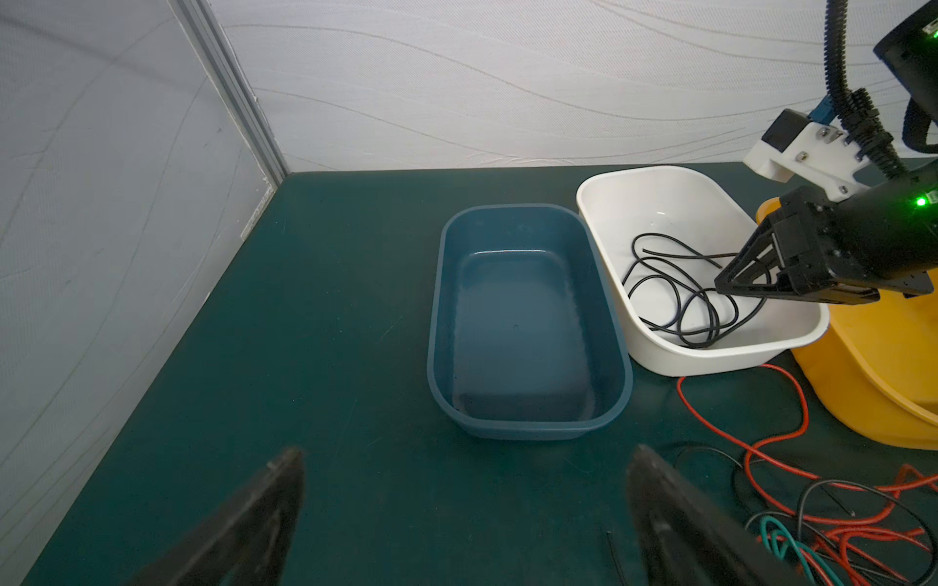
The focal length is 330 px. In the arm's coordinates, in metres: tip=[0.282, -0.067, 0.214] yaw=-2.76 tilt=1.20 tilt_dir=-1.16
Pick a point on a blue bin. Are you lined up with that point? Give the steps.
Blue bin: at (529, 367)
Spot straight below the gripper: (476, 549)
Offset right in the picture ≈ 0.058 m
Offset up in the picture ≈ 0.135 m
Picture right, in the arm's axes = (cos(yaw), sin(yaw)) = (cos(-2.76), sin(-2.76)) = (-0.928, -0.372)
Picture up, in the arm's axes = (-sin(yaw), cos(yaw)) = (0.372, -0.928)
Move = offset right × picture right + offset up × picture up = 0.058 × (-0.928, -0.372) + 0.135 × (0.372, -0.928) = (-0.004, -0.147) m
Target = tip + move = (0.282, -0.067) + (-0.004, -0.147) = (0.278, -0.214) m
Distance to move = √((-0.004)² + (-0.147)²) = 0.147 m
Lined up (within 0.02 m)? 0.147 ≥ 0.02, so no
